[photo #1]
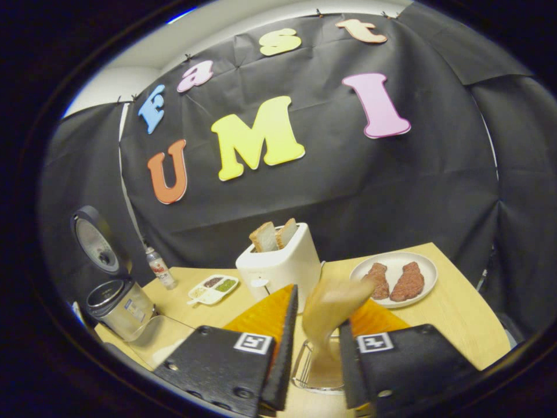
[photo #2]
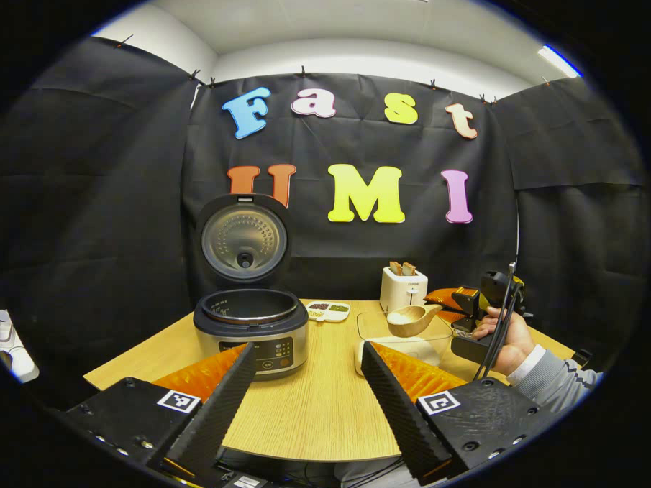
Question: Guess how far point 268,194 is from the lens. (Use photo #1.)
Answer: Around 67.1 cm.

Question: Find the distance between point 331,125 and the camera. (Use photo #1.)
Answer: Around 54.7 cm.

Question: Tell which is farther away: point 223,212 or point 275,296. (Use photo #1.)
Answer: Point 223,212.

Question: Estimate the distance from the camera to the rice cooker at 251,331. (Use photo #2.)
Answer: Around 31.6 cm.

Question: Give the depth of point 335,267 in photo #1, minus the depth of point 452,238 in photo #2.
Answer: -39.5 cm.

